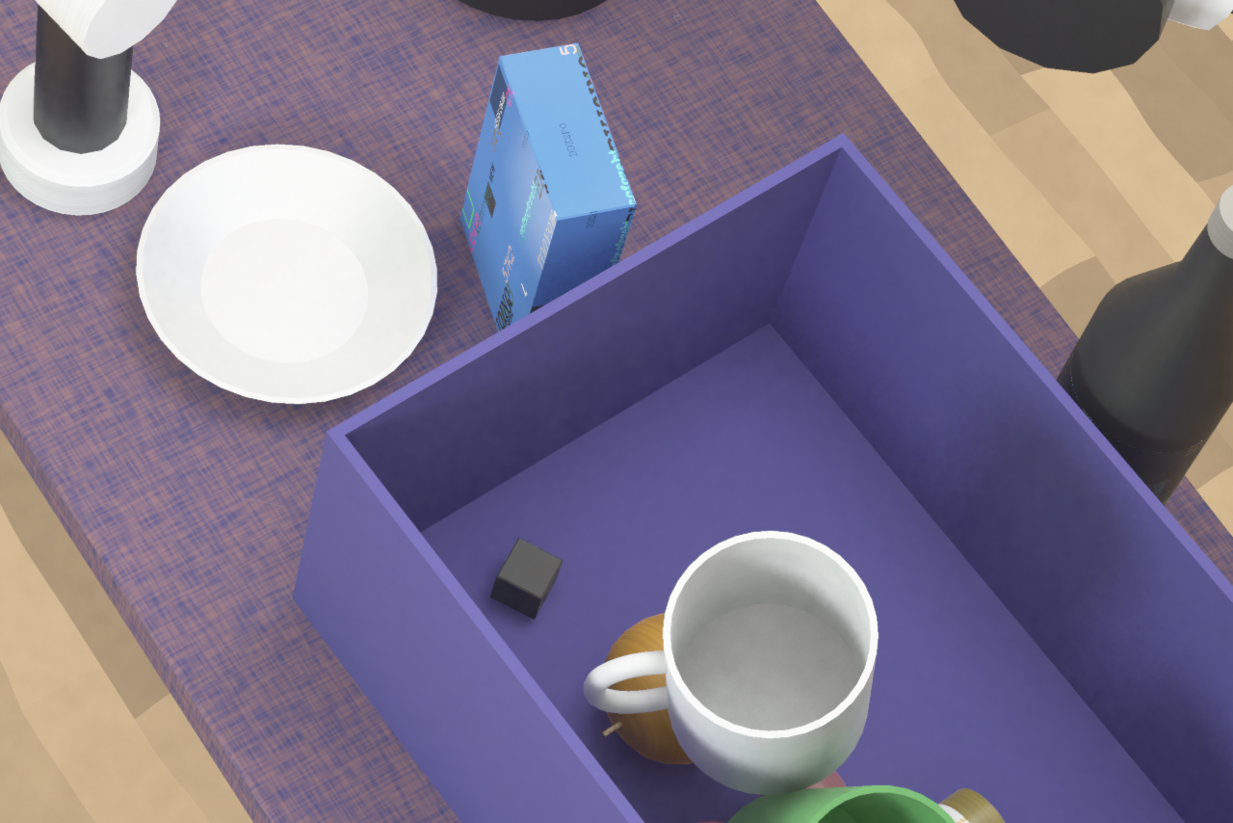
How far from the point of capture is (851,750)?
158.7 centimetres

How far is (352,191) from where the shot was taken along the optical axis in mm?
1794

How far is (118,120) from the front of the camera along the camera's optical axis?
1747 mm

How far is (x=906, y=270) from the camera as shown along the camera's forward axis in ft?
5.499

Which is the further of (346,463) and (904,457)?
(904,457)

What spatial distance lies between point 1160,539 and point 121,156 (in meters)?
0.548

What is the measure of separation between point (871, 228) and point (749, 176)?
0.185 metres

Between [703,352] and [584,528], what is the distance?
0.376 feet

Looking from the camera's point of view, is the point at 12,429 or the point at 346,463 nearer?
the point at 346,463

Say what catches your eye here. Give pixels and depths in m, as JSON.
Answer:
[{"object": "box", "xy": [543, 185], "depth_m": 1.658}, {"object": "mug", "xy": [759, 663], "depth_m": 1.604}]

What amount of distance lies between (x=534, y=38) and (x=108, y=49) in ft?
0.970

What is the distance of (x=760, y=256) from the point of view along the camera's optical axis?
5.647 feet

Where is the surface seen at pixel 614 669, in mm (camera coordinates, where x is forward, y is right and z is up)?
(1519, -1, -111)

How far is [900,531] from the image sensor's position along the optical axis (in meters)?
1.768

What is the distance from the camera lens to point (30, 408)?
5.652 ft

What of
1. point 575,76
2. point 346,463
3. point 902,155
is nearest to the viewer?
point 346,463

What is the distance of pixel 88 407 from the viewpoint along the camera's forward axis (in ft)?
5.670

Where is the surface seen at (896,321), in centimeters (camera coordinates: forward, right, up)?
(170.8, 13.5, 4.4)
